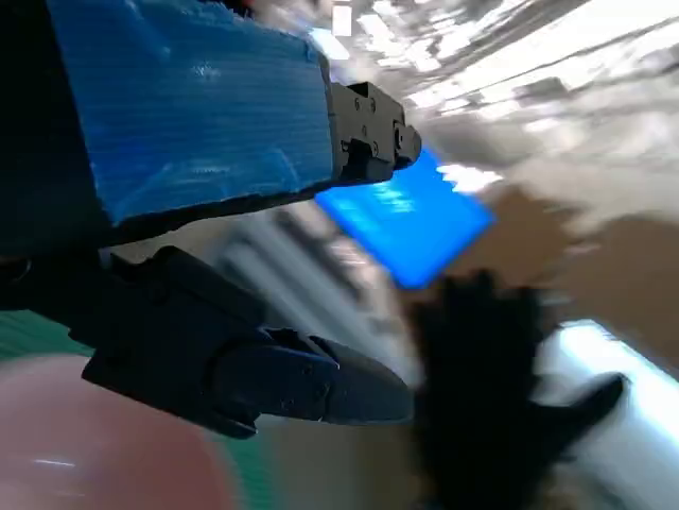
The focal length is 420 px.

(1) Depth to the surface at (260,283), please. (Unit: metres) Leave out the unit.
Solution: 1.19
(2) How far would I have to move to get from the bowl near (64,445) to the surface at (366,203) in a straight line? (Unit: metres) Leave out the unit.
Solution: 1.10
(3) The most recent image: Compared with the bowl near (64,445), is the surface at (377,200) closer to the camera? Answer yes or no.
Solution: No
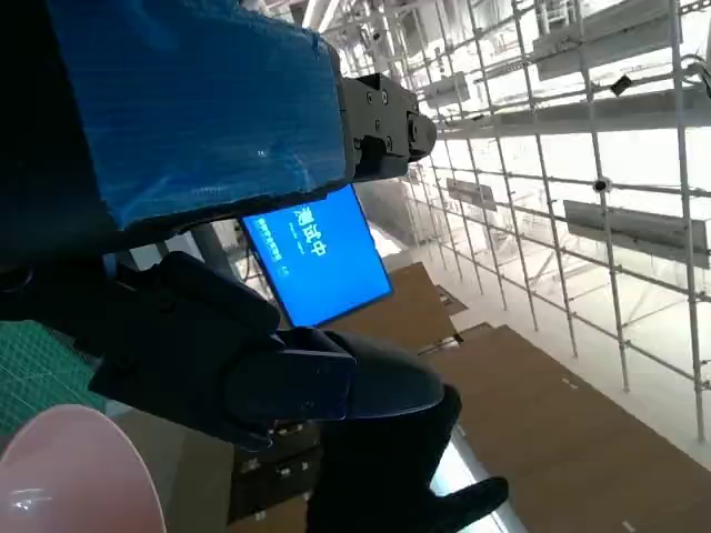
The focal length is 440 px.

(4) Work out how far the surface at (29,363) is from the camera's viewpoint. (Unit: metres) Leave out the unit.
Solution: 0.43
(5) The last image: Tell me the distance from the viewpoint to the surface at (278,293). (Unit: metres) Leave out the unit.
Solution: 1.36
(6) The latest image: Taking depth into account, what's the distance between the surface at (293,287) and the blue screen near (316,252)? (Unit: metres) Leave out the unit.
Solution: 0.13
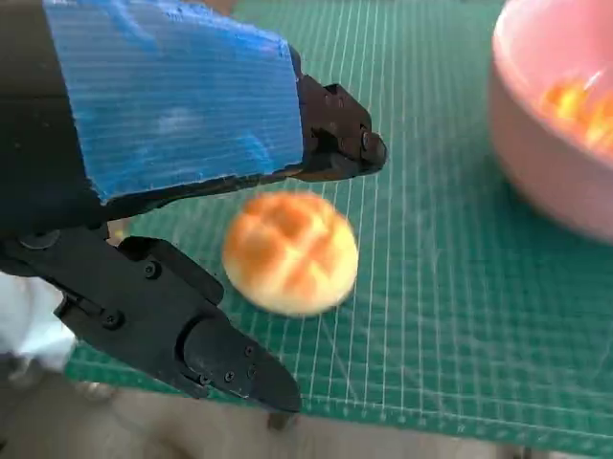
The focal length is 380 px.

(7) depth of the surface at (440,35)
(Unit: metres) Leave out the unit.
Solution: 0.36
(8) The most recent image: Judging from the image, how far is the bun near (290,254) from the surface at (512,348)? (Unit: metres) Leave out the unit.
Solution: 0.13
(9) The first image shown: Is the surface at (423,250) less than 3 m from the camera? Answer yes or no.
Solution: Yes
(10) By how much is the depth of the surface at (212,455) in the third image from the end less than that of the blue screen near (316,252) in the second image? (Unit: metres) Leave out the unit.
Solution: 1.03
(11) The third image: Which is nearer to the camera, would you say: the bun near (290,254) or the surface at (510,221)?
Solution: bun near (290,254)
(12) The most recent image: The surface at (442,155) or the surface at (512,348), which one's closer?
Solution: surface at (512,348)
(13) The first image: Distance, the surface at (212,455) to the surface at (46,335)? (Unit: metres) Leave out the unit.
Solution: 0.20
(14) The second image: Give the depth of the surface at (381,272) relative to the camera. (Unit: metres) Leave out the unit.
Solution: 1.48
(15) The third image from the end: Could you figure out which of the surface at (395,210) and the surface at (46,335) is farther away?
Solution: surface at (395,210)
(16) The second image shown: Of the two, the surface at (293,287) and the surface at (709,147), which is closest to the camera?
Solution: surface at (293,287)
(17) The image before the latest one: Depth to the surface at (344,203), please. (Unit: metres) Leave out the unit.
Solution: 1.37
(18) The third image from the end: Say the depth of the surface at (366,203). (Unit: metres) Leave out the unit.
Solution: 1.32
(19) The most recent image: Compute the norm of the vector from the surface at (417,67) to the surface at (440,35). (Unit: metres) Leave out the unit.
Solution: 0.06
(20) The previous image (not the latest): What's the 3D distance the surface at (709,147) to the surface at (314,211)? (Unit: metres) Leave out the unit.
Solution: 2.18
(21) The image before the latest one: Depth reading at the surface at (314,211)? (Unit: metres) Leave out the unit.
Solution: 1.34
